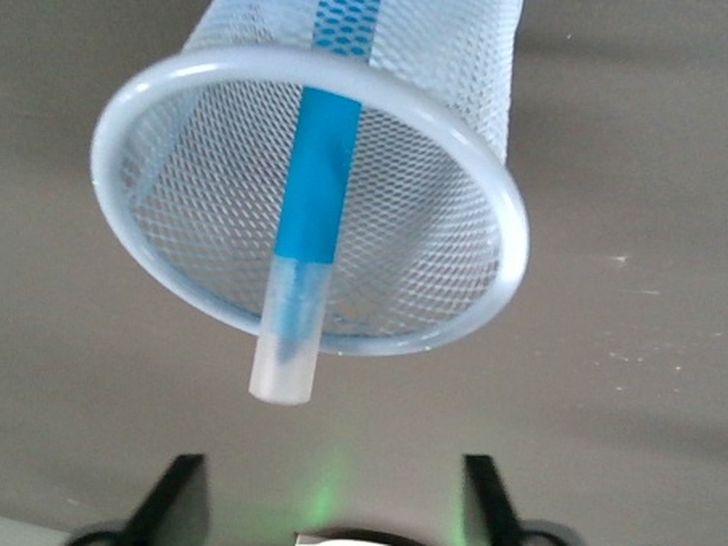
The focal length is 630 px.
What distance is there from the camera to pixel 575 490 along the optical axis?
1.440 ft

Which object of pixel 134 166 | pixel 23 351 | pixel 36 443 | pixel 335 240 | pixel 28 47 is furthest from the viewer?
pixel 36 443

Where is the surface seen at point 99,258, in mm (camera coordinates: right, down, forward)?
(-142, -8, 334)

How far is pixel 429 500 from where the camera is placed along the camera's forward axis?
1.670ft

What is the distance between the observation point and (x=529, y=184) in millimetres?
237

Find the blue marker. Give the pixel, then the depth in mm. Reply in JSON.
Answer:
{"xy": [322, 157], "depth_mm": 148}

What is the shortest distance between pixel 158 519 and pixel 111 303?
265 mm

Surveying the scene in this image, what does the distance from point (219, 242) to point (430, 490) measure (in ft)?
1.271

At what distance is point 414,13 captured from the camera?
0.117m

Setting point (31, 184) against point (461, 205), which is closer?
point (461, 205)

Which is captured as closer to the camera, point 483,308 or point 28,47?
point 483,308

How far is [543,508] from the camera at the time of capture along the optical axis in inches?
18.74

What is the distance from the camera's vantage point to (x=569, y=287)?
10.91 inches

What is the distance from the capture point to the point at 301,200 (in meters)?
0.149

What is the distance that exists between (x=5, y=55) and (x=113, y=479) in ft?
1.676

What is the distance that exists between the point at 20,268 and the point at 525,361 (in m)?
0.289

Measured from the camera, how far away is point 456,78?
0.368 ft

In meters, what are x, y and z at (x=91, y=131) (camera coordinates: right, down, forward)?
(-0.114, -0.059, 0.260)
